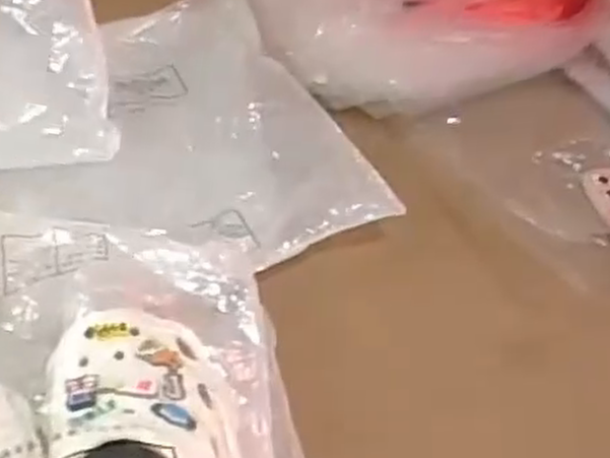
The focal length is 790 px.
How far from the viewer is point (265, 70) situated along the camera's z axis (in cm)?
76.6

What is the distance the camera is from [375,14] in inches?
29.74

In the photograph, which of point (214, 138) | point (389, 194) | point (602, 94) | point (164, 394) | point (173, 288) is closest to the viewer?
point (164, 394)

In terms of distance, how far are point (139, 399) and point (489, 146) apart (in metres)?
0.422

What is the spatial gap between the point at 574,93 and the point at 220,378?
473 millimetres

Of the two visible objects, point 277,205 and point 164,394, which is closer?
point 164,394

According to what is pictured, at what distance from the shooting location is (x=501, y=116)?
77.1cm

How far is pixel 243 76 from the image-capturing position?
0.761m

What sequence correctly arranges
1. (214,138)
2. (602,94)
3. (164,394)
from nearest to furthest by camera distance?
(164,394) < (214,138) < (602,94)

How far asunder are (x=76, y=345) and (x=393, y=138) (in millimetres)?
361

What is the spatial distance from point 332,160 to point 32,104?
0.284m

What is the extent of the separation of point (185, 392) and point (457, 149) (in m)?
0.372

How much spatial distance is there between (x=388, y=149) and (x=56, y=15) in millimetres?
342

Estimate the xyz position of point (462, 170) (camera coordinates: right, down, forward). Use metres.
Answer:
(0.138, -0.052, 0.716)

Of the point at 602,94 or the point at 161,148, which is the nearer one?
the point at 161,148

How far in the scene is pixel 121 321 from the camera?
20.21 inches

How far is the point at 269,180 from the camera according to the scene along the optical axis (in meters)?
0.696

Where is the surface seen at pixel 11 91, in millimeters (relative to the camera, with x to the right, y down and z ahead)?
(-275, -128, 726)

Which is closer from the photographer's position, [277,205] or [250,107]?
[277,205]

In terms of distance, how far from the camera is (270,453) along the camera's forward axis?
509 millimetres

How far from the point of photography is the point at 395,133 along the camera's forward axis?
737 mm

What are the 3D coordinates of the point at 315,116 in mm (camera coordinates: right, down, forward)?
(8, -103, 725)

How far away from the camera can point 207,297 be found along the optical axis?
574 mm
